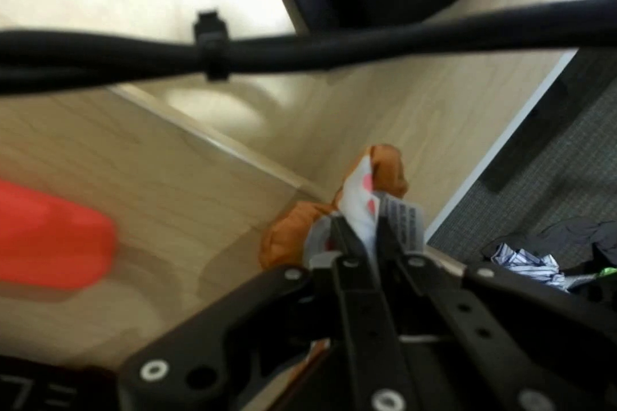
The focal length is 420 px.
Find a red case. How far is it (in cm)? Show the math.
Pixel: (16, 226)
Edges: (1, 280), (20, 186)
Span in the image = √((20 - 1)² + (280 - 186)²) = 96 px
True span ≈ 3.8 cm
Depth = focal length · true span / span in the image = 420 · 3.8 / 96 = 16.6 cm
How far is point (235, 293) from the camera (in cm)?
11.1
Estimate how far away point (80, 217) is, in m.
0.167
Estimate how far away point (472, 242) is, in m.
1.201
